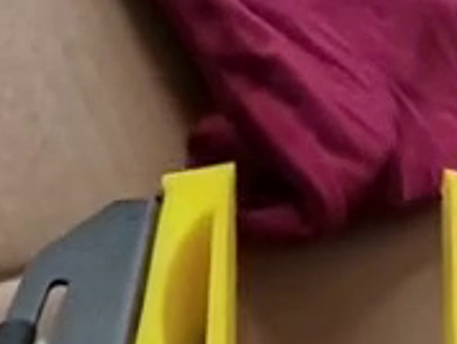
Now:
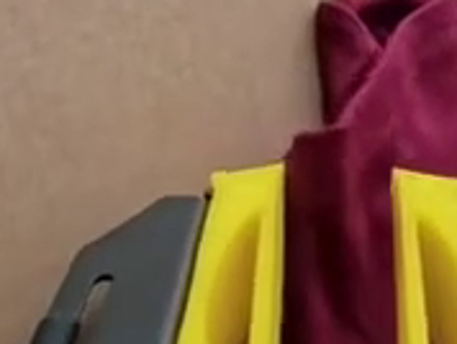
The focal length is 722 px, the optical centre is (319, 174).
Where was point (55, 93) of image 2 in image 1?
out of view
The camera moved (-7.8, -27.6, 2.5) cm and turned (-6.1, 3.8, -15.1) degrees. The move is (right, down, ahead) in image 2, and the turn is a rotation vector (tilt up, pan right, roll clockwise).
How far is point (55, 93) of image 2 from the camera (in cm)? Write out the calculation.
Same point in image 1: out of view, so can't triangulate
Depth by eye: about 21.0 cm
